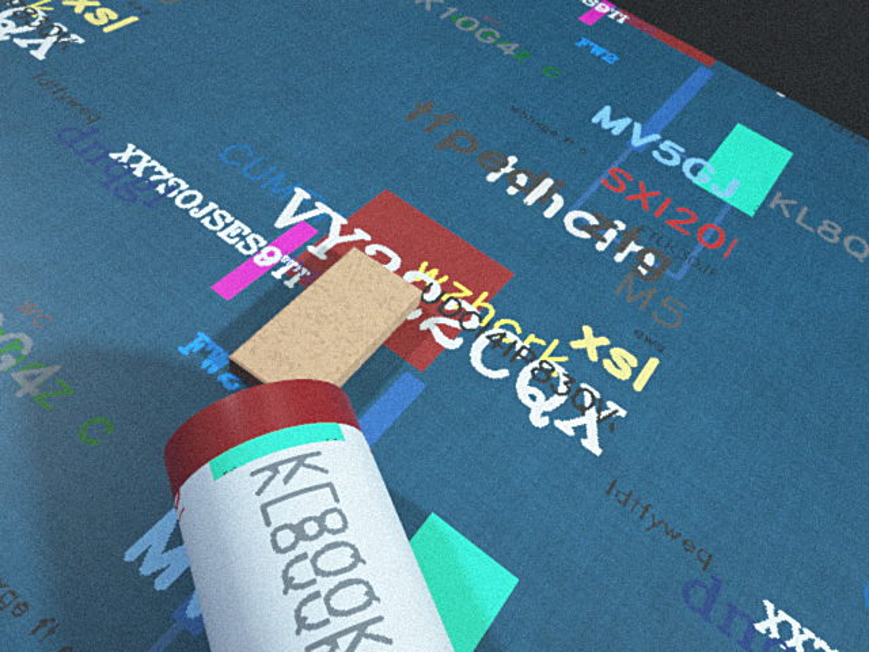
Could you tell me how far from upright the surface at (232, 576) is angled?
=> 47 degrees
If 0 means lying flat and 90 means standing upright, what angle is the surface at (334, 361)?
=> 0 degrees
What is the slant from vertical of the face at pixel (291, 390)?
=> 74 degrees
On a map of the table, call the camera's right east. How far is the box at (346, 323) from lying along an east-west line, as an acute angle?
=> 56 degrees
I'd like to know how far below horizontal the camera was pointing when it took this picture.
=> 52 degrees
